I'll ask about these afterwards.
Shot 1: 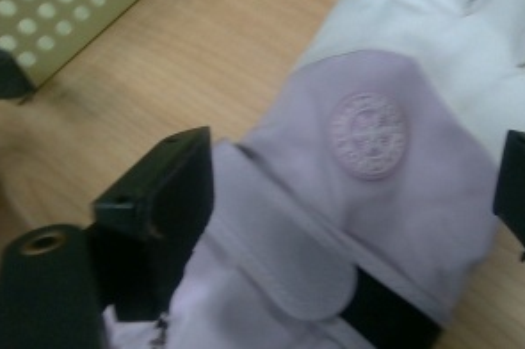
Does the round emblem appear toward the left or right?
right
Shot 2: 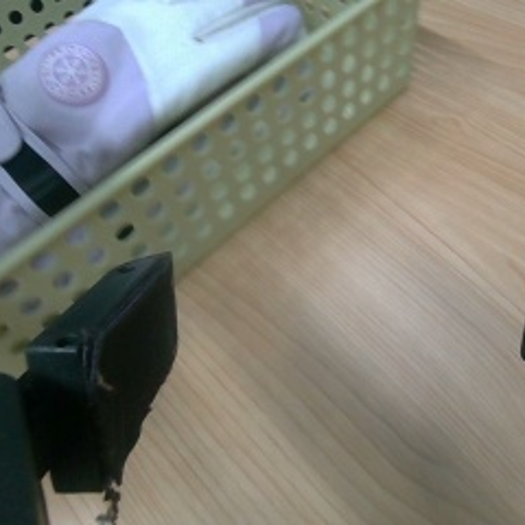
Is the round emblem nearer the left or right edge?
left
